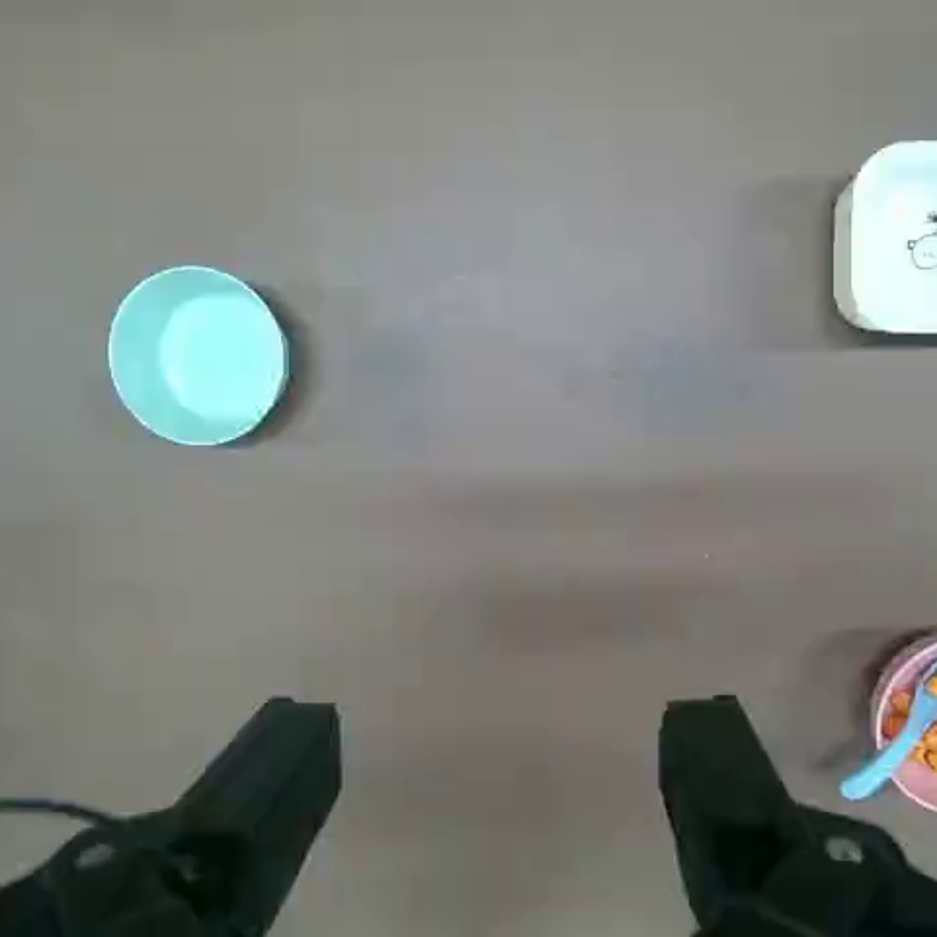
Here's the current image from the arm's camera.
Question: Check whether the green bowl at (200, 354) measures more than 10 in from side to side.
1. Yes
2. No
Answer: 2

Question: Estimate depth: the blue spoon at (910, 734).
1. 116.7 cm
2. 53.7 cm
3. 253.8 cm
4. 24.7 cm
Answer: 2

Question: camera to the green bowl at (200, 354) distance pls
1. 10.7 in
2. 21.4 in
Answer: 2

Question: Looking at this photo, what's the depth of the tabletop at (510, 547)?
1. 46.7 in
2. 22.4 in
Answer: 2

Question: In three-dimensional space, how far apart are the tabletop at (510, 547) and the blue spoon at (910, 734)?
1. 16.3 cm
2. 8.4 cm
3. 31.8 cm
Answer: 3

